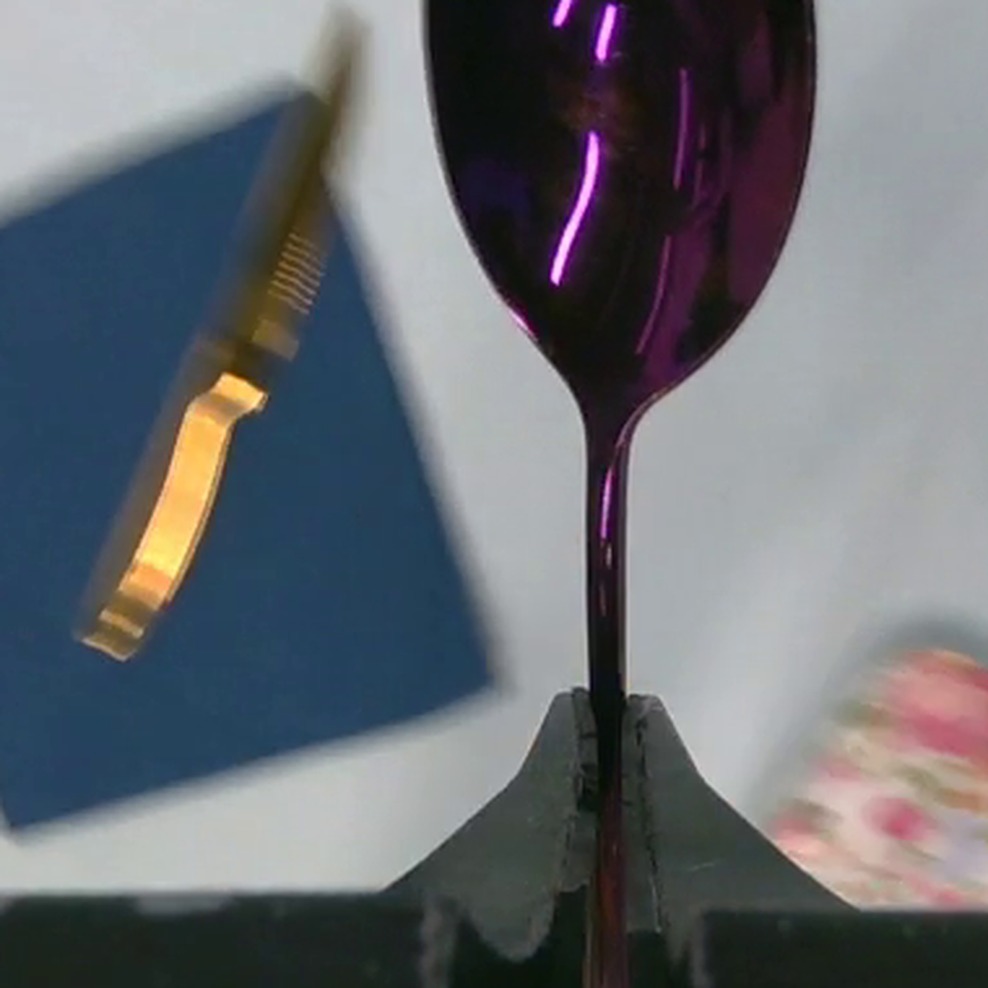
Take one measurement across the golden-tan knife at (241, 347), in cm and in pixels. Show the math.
True span ≈ 21.0 cm
Opposite edges: (113, 657), (360, 61)
Span in the image = √((360 - 113)² + (657 - 61)²) = 645 px
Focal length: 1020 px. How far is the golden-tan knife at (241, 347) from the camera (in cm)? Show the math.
Depth = focal length · true span / span in the image = 1020 · 21.0 / 645 = 33.2 cm
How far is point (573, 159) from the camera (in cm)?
10.2
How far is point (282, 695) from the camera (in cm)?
34.2
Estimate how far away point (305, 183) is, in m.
0.31
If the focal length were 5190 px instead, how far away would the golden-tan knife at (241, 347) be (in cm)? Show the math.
Depth = focal length · true span / span in the image = 5190 · 21.0 / 645 = 169.0 cm
